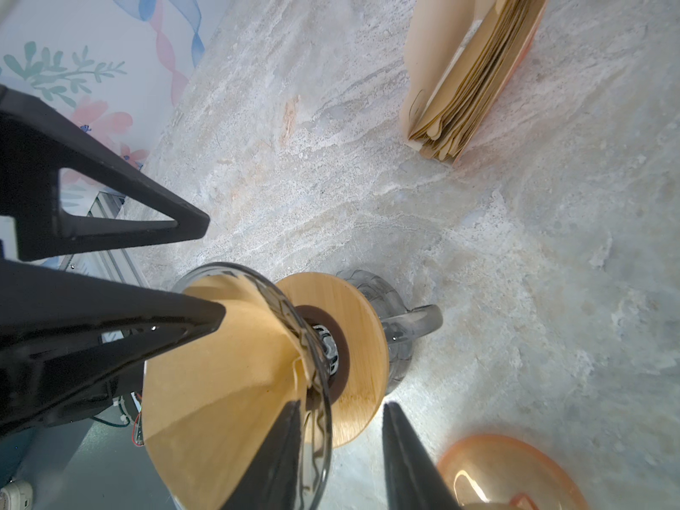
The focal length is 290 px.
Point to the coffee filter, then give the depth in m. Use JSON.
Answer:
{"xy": [219, 375], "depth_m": 0.159}

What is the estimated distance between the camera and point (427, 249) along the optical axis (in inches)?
10.16

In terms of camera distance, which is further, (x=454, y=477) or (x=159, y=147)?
(x=159, y=147)

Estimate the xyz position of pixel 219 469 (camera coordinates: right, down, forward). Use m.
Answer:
(-0.058, 0.097, 0.138)

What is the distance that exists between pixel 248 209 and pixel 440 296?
0.24m

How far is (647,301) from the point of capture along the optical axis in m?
0.19

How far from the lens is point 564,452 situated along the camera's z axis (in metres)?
0.20

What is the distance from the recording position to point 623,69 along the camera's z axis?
0.682ft

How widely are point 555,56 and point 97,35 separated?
0.54 meters

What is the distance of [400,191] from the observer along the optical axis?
27.4cm

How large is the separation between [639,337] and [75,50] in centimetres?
66.0

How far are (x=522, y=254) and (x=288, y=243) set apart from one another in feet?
0.74

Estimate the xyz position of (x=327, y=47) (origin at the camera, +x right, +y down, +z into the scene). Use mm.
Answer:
(-14, -220, 323)

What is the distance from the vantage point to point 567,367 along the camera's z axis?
0.21 m

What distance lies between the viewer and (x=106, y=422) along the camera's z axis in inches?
17.30

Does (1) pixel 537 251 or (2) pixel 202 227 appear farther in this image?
(1) pixel 537 251

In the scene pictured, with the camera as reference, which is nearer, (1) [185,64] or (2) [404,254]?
(2) [404,254]

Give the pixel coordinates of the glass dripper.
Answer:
[316,353]

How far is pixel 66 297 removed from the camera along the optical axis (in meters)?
0.08
